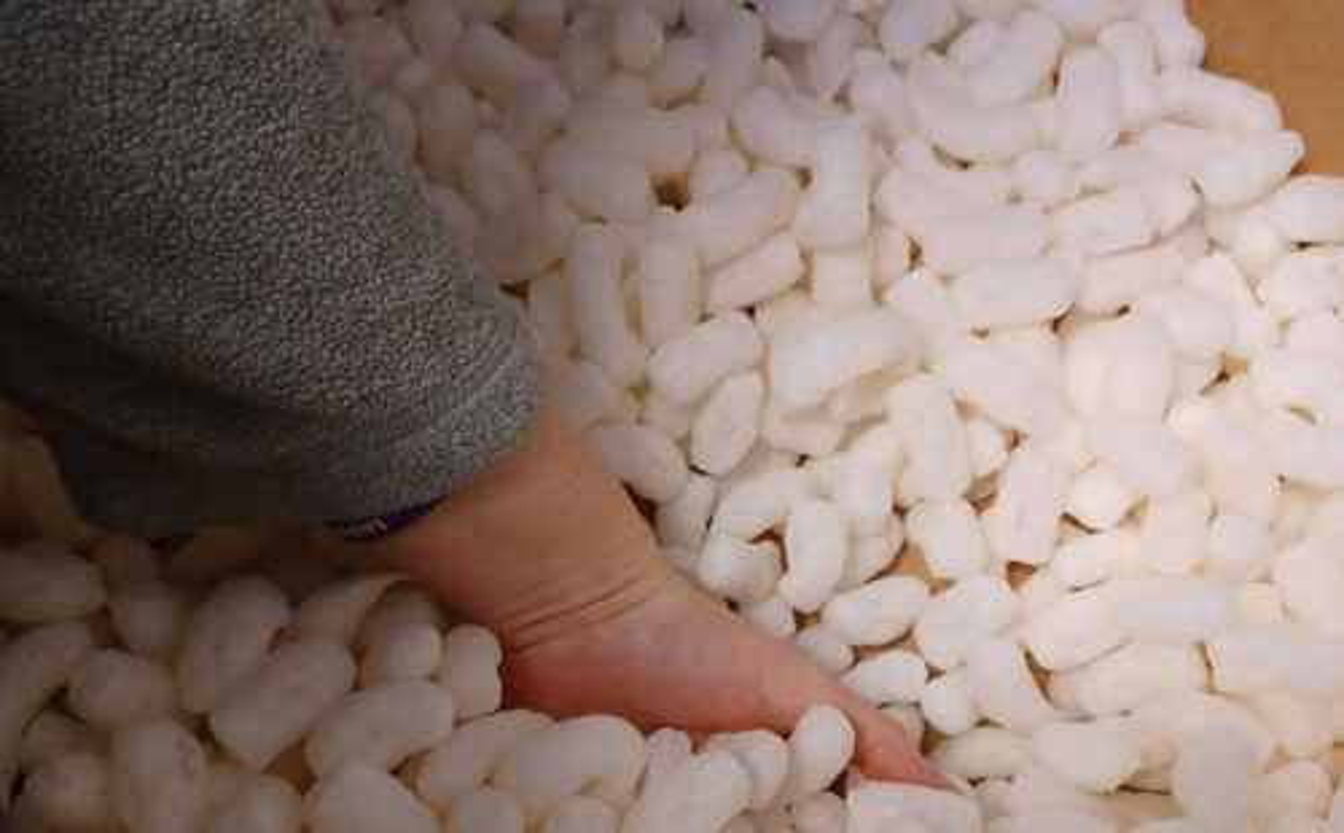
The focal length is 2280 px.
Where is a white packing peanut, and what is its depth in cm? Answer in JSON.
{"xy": [603, 302], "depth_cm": 62.8}
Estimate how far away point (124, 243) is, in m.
0.466
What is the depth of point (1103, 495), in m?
0.610
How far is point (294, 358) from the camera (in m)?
0.490
